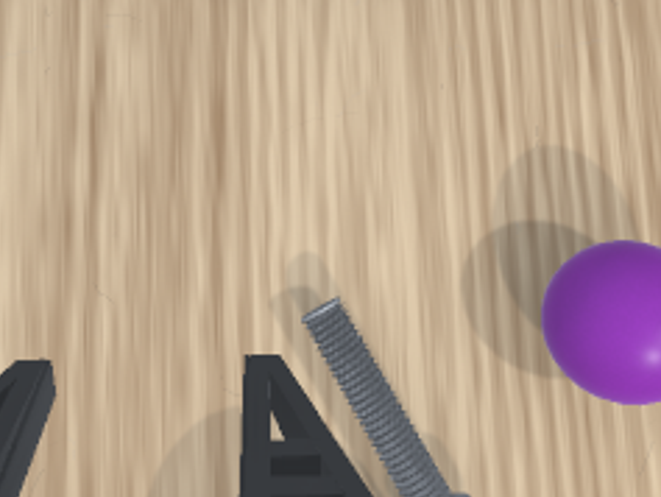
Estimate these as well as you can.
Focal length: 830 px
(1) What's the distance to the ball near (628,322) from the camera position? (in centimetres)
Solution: It's 19.4 centimetres away.
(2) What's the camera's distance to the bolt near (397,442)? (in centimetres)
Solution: Roughly 21.1 centimetres from the viewpoint.
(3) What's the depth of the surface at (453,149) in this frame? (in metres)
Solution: About 0.230 metres from the camera.
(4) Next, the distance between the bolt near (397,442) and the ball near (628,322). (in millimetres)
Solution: The distance is about 62 millimetres.
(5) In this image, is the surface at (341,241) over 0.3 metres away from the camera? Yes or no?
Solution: No
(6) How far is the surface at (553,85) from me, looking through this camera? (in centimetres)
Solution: The surface at (553,85) sits about 23.5 centimetres away.
